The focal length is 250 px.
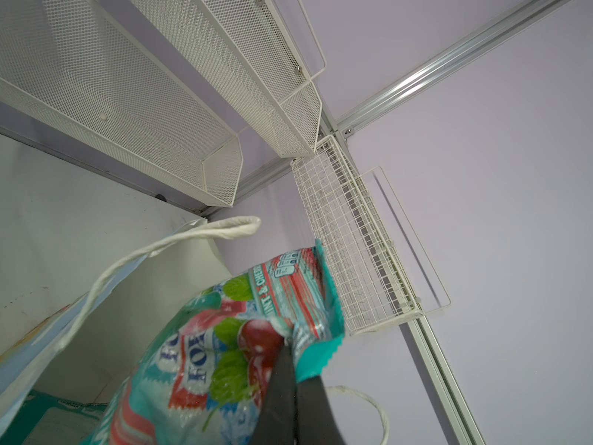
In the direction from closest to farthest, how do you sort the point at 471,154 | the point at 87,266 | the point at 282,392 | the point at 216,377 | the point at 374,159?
the point at 282,392
the point at 216,377
the point at 87,266
the point at 471,154
the point at 374,159

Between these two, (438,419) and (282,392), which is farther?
(438,419)

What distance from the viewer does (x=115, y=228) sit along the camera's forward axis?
0.43 m

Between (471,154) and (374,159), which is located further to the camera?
(374,159)

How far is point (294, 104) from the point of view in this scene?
17.27 inches

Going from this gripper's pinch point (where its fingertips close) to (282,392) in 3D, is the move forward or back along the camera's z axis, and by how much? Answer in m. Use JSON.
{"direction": "back", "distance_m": 0.025}

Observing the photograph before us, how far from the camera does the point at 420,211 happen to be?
46.5cm

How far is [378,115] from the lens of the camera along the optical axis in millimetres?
559

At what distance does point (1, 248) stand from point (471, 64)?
807 mm

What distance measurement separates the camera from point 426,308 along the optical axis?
16.49 inches

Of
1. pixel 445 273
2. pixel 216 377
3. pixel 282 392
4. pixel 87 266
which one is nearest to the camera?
pixel 282 392

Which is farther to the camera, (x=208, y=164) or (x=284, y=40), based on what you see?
(x=208, y=164)

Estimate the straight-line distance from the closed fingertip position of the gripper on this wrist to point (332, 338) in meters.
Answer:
0.02

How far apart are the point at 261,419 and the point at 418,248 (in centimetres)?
44.7

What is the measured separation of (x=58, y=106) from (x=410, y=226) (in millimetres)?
547

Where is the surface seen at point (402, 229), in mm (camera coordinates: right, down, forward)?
(197, 12, 470)

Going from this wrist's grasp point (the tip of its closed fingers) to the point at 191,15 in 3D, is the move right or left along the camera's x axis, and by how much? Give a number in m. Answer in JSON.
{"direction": "left", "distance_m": 0.087}

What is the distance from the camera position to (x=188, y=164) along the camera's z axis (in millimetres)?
476

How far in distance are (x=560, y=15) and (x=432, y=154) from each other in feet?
1.03

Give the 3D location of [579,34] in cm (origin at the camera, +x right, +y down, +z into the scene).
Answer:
(48.6, -30.3, 42.7)

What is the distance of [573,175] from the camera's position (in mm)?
379

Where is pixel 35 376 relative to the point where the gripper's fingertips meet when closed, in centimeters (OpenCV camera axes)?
(-10.2, 1.0, 0.4)

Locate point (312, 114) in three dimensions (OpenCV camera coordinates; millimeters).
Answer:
(26, -169, 411)

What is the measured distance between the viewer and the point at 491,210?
1.362ft

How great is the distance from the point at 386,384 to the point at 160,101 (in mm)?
563

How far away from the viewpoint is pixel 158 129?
0.43 meters

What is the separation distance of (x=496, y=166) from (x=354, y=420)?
1.531 feet
